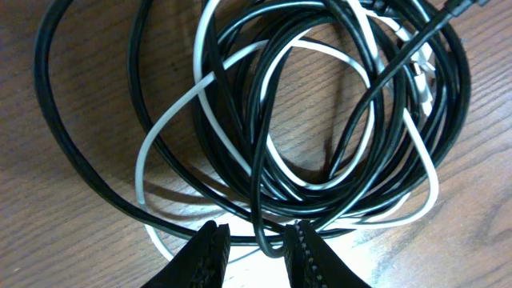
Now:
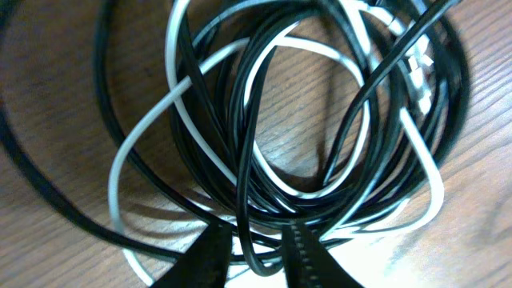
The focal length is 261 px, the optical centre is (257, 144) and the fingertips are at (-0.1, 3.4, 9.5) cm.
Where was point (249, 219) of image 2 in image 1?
[261, 206]
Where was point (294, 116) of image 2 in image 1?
[305, 113]
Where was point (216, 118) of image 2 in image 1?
[235, 112]
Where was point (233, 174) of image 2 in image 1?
[248, 165]
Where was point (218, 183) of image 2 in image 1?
[234, 172]
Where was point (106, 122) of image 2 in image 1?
[136, 111]
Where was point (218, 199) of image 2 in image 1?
[232, 186]
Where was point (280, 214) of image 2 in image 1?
[288, 201]
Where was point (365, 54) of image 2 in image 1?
[372, 58]
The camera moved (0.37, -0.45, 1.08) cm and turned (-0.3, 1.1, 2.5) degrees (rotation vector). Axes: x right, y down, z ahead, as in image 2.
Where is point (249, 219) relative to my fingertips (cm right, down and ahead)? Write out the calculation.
Match in image 1: (261, 206)
Lens distortion: small
With the camera's turn undone = (261, 206) rotated by (0.3, -1.1, -2.5) degrees = (259, 204)
Disparity in y = 204 - 219 = -15 px
Pixels from centre = 204 - 144 = 60 px
Depth = (focal length × move down - pixels from centre × move ahead) / disparity = (261 × (-0.45) - 60 × 1.08) / (-15) = (-117.45 - 64.8) / (-15) = -182.25 / (-15) = 12.2 cm
Right of the camera = (x - centre x) × depth / focal length = (249 - 257) × 12.2 / 261 = -0.4 cm
Down from the camera = (y - centre y) × depth / focal length = (219 - 144) × 12.2 / 261 = 3.5 cm
Offset = (right, down, depth) - fingertips = (-0.4, 3.5, 12.2) - (-0.1, 3.4, 9.5) = (-0.3, 0.1, 2.7) cm
Between the fingers? no
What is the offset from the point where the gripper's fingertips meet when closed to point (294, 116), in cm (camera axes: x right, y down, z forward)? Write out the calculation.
Match in image 1: (305, 113)
Lens distortion: small
With the camera's turn undone = (305, 113) rotated by (0.3, -1.1, -2.5) degrees = (298, 110)
Disparity in y = 110 - 116 = -6 px, too small to triangulate
Estimated depth ≈ 12.4 cm
Right of the camera = (x - centre x) × depth / focal length = (294 - 257) × 12.4 / 261 = 1.8 cm
Down from the camera = (y - centre y) × depth / focal length = (116 - 144) × 12.4 / 261 = -1.3 cm
Offset = (right, down, depth) - fingertips = (1.8, -1.3, 12.4) - (-0.1, 3.4, 9.5) = (1.9, -4.7, 2.9) cm
Between the fingers? no
